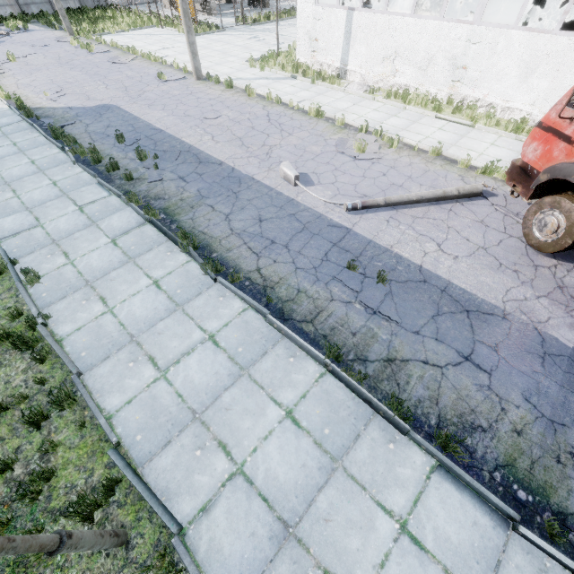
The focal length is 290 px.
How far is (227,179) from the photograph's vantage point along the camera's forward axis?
355 inches

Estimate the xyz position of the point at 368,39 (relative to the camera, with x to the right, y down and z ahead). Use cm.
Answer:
(391, -1195, 1383)

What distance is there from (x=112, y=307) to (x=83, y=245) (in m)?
2.37

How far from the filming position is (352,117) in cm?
1223

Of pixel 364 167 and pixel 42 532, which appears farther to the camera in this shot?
pixel 364 167

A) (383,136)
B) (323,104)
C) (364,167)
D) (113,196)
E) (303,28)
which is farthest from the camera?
(303,28)

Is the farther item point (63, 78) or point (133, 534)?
point (63, 78)

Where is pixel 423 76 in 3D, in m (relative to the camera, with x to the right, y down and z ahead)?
(6.27, -9.64, 13.15)

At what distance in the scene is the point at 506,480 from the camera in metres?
3.96

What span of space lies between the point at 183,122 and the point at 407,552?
14.3m

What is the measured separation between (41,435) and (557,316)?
30.6 ft

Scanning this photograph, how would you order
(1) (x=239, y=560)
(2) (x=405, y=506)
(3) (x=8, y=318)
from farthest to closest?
(3) (x=8, y=318) → (2) (x=405, y=506) → (1) (x=239, y=560)

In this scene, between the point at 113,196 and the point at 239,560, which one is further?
the point at 113,196

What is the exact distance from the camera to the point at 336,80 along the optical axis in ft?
48.9

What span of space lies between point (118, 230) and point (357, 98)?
1252 centimetres

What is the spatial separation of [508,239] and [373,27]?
41.6 ft

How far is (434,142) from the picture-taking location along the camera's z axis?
10.7 metres

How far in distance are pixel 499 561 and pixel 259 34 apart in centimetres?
3141

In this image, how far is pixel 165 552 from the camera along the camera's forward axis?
129 inches

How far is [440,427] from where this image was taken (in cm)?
439

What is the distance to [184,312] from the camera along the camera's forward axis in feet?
18.9

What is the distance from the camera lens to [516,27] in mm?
10430

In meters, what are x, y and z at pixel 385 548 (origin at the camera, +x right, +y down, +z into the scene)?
(1.20, 3.20, 3.52)
